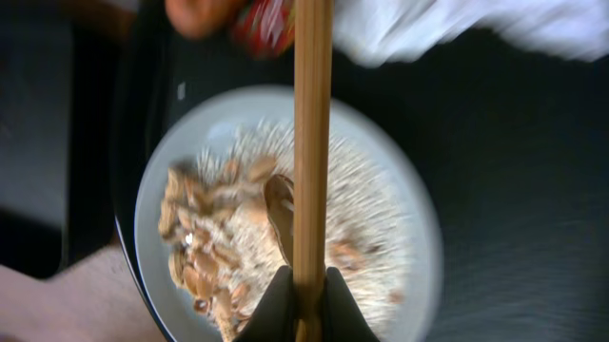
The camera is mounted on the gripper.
camera to the spot at column 82, row 301 distance pls
(in inches)
Answer: 10
Tell me the distance from the viewpoint to the spot at column 344, row 202. (in inches)
Answer: 7
distance from camera to the spot at column 363, row 142 in inches?
Answer: 6
Between the spot at column 475, row 16 and the spot at column 184, row 97, which is further from where the shot was taken?
Answer: spot at column 184, row 97
depth from camera for the spot at column 284, row 171
(in inches)
Answer: 7
Need depth of the spot at column 209, row 192 from the camera. (in inches)
Answer: 8
